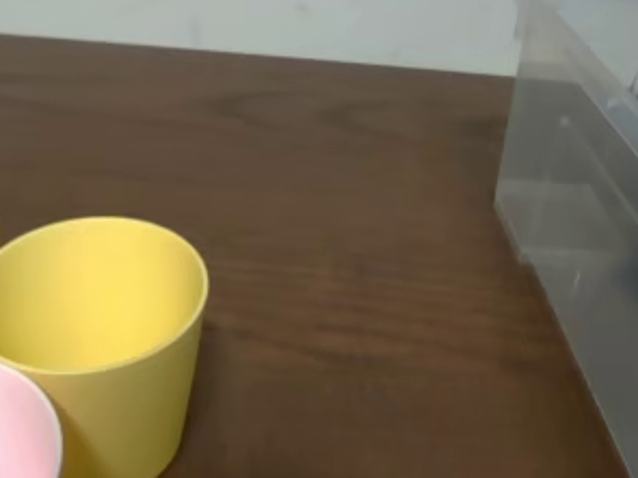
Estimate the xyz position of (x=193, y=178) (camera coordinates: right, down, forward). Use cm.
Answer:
(-7.9, -3.8, 44.4)

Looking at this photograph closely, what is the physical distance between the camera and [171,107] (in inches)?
20.21

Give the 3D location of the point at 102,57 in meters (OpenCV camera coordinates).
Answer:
(-0.175, -0.148, 0.567)

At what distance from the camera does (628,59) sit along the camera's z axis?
1.359 feet

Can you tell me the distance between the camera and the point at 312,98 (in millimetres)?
546

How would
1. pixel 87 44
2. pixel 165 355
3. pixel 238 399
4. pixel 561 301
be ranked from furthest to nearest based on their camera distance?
pixel 87 44 > pixel 561 301 > pixel 238 399 > pixel 165 355

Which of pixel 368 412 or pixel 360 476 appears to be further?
pixel 368 412

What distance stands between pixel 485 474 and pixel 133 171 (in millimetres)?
277

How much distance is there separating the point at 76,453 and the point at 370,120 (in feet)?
1.172

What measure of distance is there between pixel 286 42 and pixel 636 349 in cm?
41.1

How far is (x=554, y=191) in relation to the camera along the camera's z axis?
0.353 m

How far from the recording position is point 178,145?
47.0cm

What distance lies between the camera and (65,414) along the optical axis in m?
0.218

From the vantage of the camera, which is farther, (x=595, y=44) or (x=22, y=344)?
(x=595, y=44)

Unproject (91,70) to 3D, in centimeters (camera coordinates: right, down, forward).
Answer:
(-17.8, -13.2, 54.7)

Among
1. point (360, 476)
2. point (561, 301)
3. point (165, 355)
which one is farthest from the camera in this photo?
point (561, 301)

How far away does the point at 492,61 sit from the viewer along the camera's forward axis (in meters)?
0.612

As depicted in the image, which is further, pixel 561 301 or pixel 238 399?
pixel 561 301

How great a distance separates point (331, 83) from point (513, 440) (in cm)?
34.8

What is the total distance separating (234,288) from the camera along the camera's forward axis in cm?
36.7

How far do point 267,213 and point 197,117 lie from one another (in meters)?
0.123

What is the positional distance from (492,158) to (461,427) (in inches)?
9.62

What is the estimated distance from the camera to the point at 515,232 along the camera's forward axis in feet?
1.370
